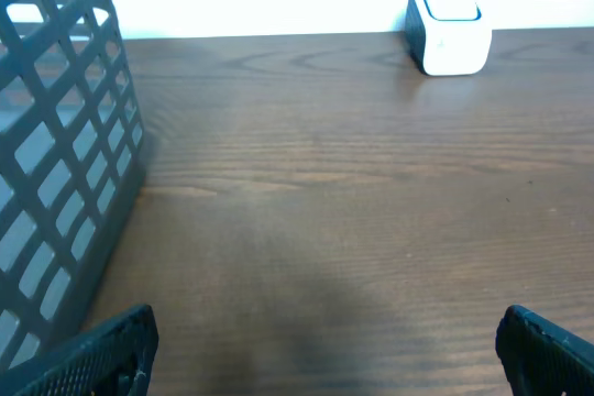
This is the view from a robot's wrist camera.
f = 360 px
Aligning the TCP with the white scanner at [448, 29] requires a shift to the right.
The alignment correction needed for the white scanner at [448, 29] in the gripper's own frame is 5.8 inches to the right and 2.6 inches up.
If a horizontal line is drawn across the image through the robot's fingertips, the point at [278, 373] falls below it.
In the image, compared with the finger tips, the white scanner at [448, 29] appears higher.
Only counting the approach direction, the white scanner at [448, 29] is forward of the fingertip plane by 15.9 inches.
